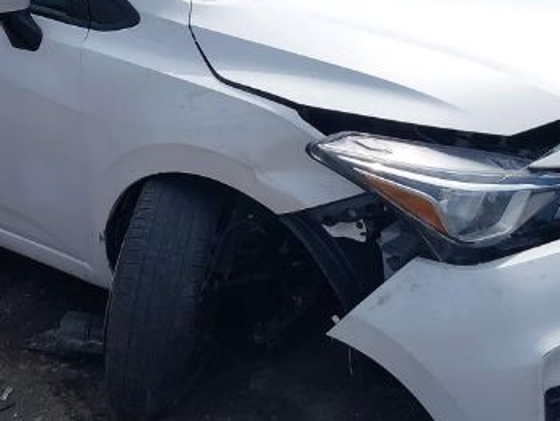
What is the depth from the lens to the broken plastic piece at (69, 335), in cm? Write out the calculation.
Edges: (27, 340), (104, 347)
Actual size across the view ≈ 23.7 cm
Apparent size = √((104 − 27)² + (347 − 340)²) = 77 px
Focal length ≈ 1220 px
Depth = focal length × actual size / apparent size = 1220 × 23.7 / 77 = 375.5 cm
